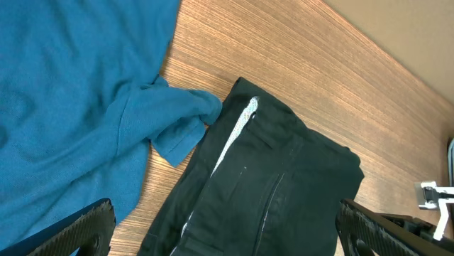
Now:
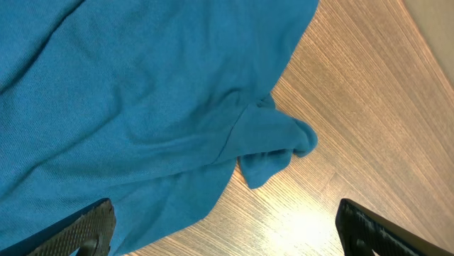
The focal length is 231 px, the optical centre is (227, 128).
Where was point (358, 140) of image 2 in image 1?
[271, 91]
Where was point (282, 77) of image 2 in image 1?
[172, 58]
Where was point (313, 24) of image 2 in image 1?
[186, 2]
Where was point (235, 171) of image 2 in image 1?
[155, 156]
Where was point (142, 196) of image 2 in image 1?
[63, 208]
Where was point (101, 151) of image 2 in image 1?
out of view
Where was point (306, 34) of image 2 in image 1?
[183, 13]
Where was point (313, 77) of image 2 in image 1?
[205, 49]
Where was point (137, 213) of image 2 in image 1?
hidden
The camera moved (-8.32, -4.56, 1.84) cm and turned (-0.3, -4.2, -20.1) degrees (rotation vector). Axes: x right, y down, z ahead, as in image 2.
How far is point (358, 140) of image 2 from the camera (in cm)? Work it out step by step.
Same point in image 1: (271, 91)
Lens distortion: small
Corrected for the turn = (271, 91) rotated by (0.3, 4.2, 20.1) degrees = (299, 110)
Parallax in x = 299 - 358 = -59 px
Pixels from centre = 299 - 227 = 72 px
Depth = (focal length * move right - pixels from centre * move ahead) / parallax = (231 * (-8.32) - 72 * 1.84) / (-59) = (-1921.92 - 132.48) / (-59) = -2054.4 / (-59) = 34.8 cm
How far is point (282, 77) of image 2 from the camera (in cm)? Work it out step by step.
Same point in image 1: (172, 58)
Lens distortion: small
Corrected for the turn = (172, 58) rotated by (0.3, 4.2, 20.1) degrees = (216, 46)
Parallax in x = 216 - 282 = -66 px
Pixels from centre = 216 - 227 = -11 px
Depth = (focal length * move right - pixels from centre * move ahead) / parallax = (231 * (-8.32) - (-11) * 1.84) / (-66) = (-1921.92 - (-20.24)) / (-66) = -1901.68 / (-66) = 28.8 cm
